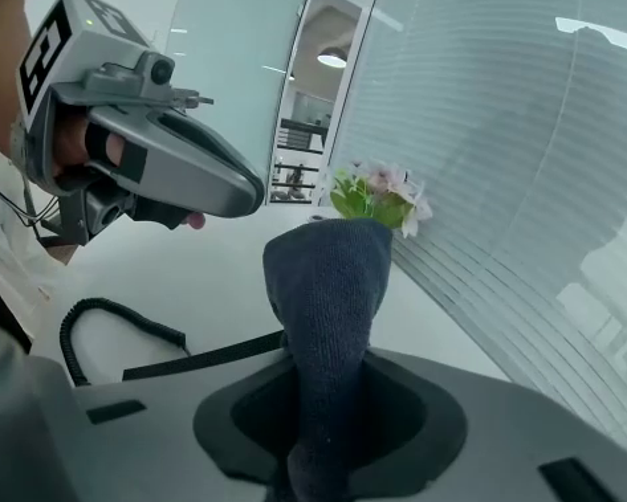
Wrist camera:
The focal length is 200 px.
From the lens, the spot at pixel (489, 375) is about 21.1 cm away.
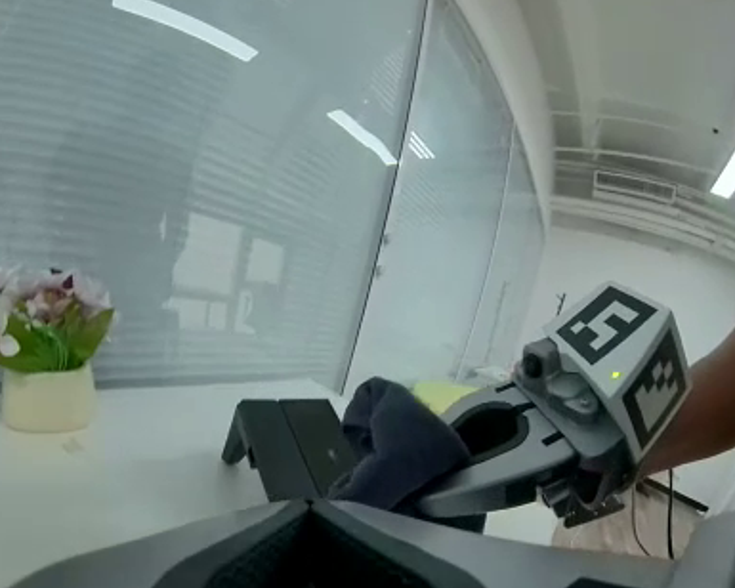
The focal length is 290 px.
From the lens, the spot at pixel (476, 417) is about 20.5 cm away.
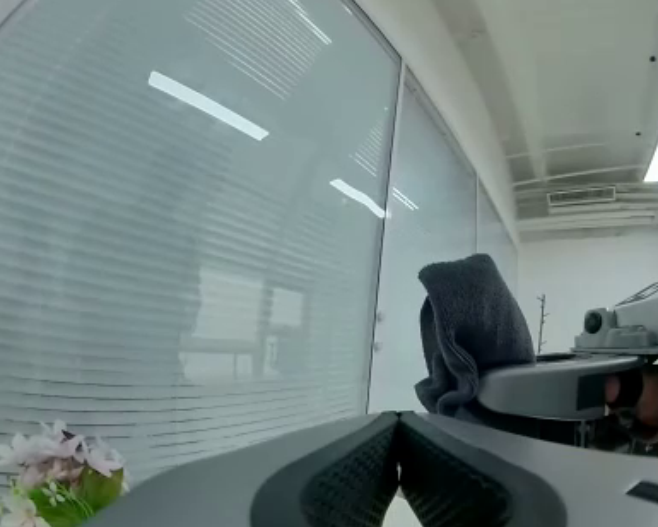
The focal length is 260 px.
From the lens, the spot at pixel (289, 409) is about 56.3 cm away.
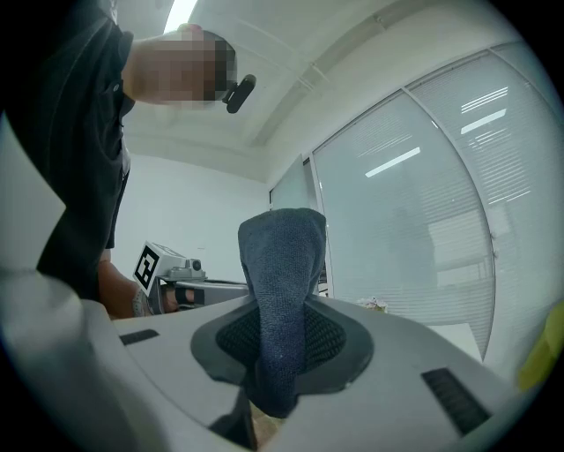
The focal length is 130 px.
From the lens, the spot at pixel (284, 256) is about 9.4 cm away.
